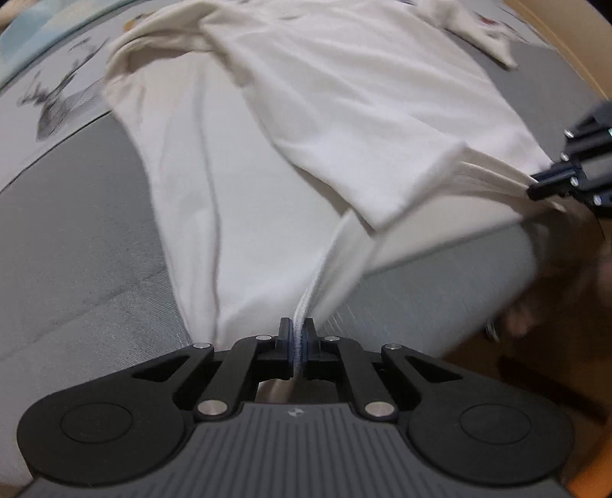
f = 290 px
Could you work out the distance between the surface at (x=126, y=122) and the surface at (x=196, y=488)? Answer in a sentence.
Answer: I'd say 13.5 inches.
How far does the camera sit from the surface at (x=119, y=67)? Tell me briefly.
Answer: Close to 10.8 inches.
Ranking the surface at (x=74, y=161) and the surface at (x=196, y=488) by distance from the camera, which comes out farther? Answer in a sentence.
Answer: The surface at (x=74, y=161), it's more distant.
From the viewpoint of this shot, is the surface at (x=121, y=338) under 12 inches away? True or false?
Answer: True.
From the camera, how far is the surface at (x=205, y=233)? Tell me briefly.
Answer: Looks like 8.4 inches.
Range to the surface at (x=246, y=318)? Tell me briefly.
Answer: Depth: 7.2 inches.
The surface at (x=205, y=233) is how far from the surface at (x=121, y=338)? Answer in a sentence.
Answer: That's roughly 4.6 inches.
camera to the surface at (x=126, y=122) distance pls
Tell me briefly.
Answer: 10.1 inches or so.
